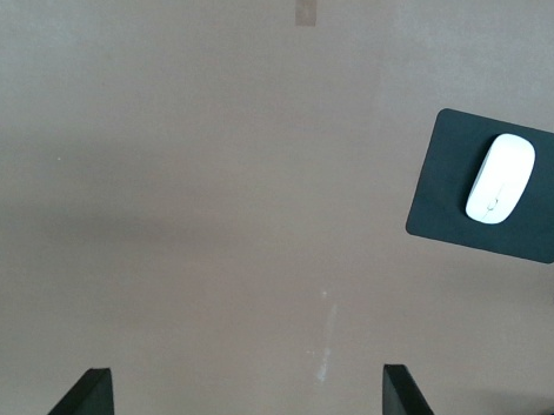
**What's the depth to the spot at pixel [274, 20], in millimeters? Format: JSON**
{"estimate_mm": 521}

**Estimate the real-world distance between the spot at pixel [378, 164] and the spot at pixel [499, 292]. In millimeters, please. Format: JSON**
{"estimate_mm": 242}

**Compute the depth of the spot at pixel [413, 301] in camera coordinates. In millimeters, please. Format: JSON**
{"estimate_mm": 606}

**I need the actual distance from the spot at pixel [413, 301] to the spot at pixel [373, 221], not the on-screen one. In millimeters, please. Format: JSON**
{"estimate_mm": 125}

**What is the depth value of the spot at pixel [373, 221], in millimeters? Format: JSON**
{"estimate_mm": 580}

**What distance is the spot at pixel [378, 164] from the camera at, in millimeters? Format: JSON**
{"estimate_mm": 562}

